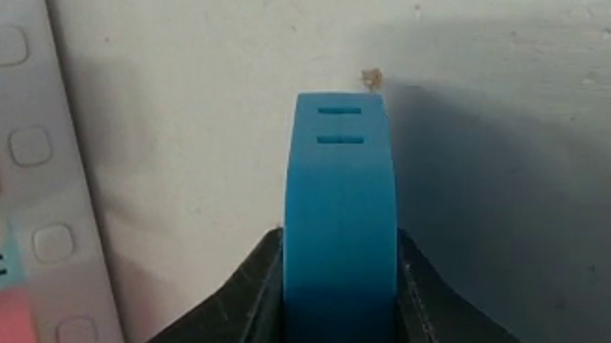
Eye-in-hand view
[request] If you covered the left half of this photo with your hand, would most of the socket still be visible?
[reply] no
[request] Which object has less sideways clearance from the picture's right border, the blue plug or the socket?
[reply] the blue plug
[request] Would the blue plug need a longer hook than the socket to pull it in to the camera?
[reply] no
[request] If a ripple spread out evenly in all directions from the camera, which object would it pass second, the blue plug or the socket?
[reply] the socket
